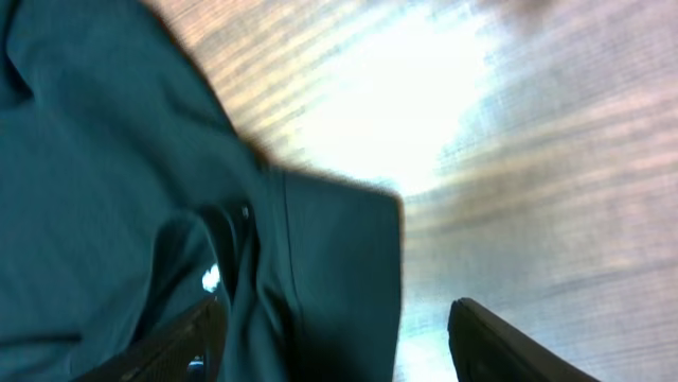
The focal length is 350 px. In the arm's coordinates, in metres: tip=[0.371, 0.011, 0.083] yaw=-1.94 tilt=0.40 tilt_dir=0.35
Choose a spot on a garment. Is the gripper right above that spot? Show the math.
Garment: pixel (123, 152)
Spot straight below the gripper: (382, 234)
Gap right in the image ≈ -0.170 m
Gap up in the image ≈ 0.041 m
Image right, in the arm's axes = (cos(yaw), sin(yaw)) = (cos(-1.94), sin(-1.94)) = (-0.361, -0.933)
Image up, in the arm's axes = (-sin(yaw), cos(yaw)) = (0.933, -0.361)
Move = gap right * image right + gap up * image up = -0.170 * (-0.361, -0.933) + 0.041 * (0.933, -0.361) = (0.100, 0.144) m
New position = tip + move = (0.371, 0.011) + (0.100, 0.144) = (0.471, 0.155) m
Distance to move = sqrt(0.100^2 + 0.144^2) = 0.175 m
Lined up (within 0.02 m)? 0.175 >= 0.02, so no
